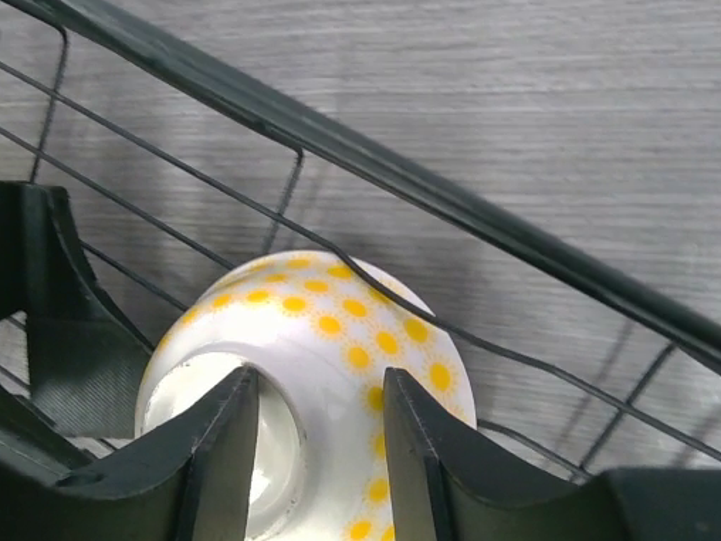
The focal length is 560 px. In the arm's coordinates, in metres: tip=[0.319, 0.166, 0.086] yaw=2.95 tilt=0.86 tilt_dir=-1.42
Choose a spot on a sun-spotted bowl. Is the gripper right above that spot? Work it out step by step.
Sun-spotted bowl: pixel (291, 315)
Where the gripper would land: (319, 382)
Offset right in the image ≈ -0.009 m
Offset up in the image ≈ 0.018 m
Image right, in the arm's axes = (cos(yaw), sin(yaw)) = (cos(2.95), sin(2.95)) = (-0.982, 0.190)
Image up, in the arm's axes = (-sin(yaw), cos(yaw)) = (-0.190, -0.982)
Move = offset right × image right + offset up × image up = -0.009 × (-0.982, 0.190) + 0.018 × (-0.190, -0.982) = (0.005, -0.019) m
New position = tip + move = (0.319, 0.166) + (0.005, -0.019) = (0.324, 0.147) m
Length of the move = √(0.005² + (-0.019)²) = 0.01965 m
Lined up (within 0.02 m)? 0.01965 < 0.02, so yes
